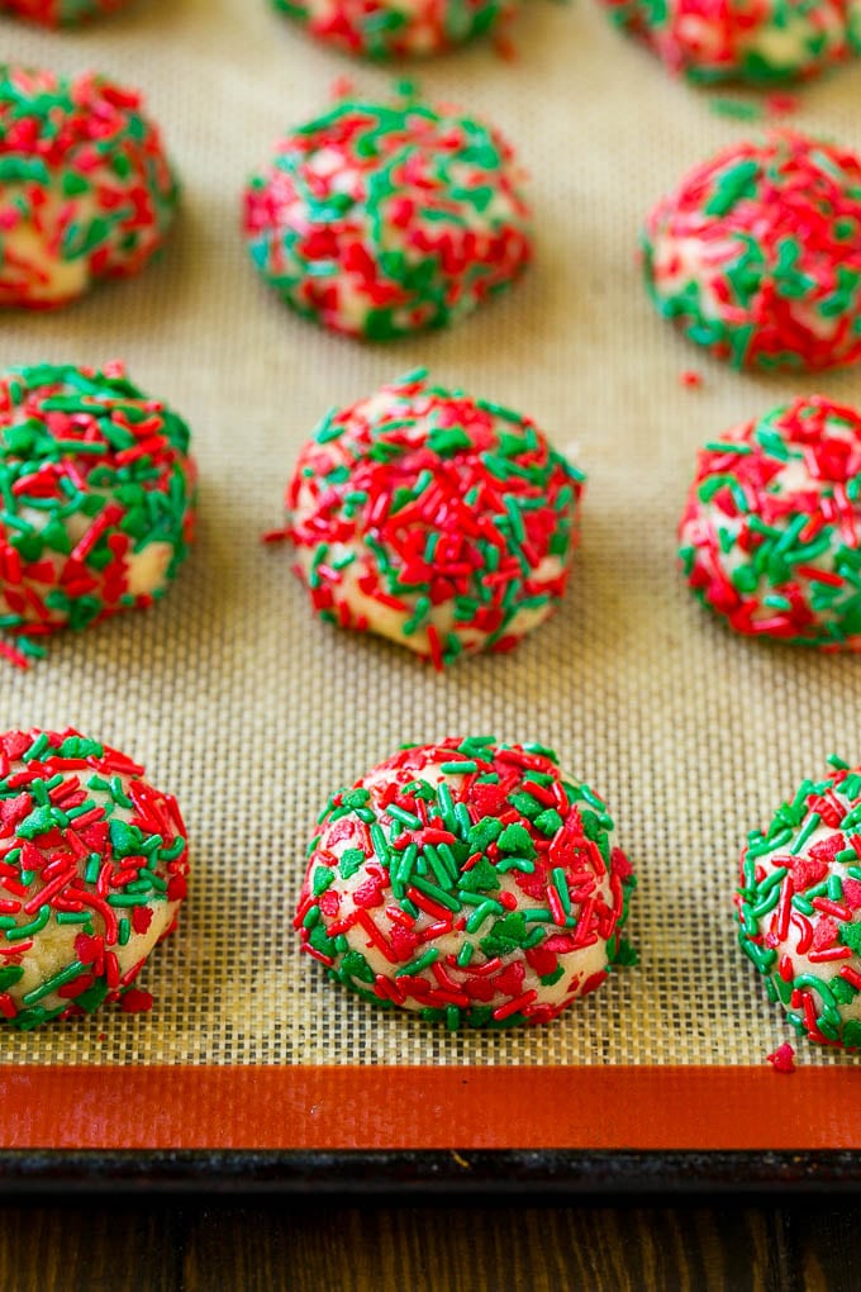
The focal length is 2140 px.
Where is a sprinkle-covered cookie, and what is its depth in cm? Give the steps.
Pixel: (467, 887)
Opposite edges: (308, 877), (627, 894)
Span in pixels = √((627 - 308)² + (894 - 877)²) = 319 px
Actual span ≈ 4.4 cm
Distance from the camera = focal length × actual span / span in pixels = 2140 × 4.4 / 319 = 29.5 cm
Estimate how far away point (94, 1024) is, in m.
0.295
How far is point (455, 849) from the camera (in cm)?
29.2
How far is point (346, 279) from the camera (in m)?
0.358
